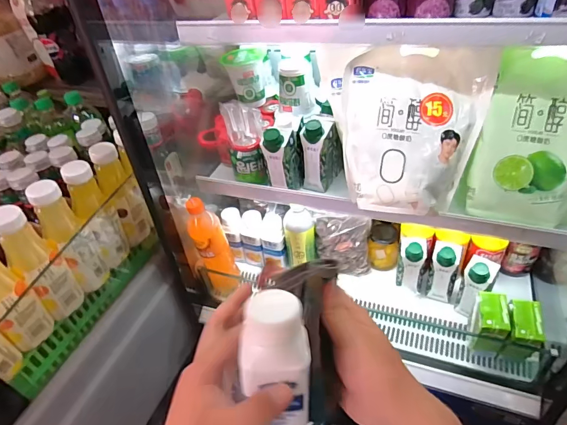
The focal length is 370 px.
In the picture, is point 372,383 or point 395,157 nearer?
point 372,383

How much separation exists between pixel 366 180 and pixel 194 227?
1.101 ft

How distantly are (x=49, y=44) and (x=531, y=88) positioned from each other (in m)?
1.18

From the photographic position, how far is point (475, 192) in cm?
57.1

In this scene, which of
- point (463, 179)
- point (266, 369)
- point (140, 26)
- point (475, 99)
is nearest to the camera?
point (266, 369)

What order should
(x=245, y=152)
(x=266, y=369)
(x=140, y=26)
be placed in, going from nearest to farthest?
(x=266, y=369) → (x=245, y=152) → (x=140, y=26)

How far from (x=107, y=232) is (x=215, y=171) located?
23.6 cm

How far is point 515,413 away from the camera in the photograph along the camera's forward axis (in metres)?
0.62

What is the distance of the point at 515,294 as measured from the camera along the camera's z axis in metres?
0.78

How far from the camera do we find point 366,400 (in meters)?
0.29

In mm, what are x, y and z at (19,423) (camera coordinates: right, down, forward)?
(-378, 303, 555)

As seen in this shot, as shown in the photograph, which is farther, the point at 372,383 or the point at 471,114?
the point at 471,114

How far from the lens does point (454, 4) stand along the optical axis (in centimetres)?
55.0

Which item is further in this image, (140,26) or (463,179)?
(140,26)

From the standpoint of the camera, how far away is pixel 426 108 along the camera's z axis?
548mm

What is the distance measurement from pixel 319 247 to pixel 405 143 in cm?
33.2

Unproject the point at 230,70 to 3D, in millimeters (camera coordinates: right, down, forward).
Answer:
(-101, -277, 734)

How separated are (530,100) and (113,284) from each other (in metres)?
0.78

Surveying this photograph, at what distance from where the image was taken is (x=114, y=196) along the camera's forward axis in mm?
663

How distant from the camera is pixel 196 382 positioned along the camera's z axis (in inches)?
11.23

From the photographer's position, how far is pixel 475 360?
0.67m

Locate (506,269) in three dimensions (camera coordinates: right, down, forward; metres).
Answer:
(0.468, 0.120, 0.766)

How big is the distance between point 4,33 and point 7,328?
944mm
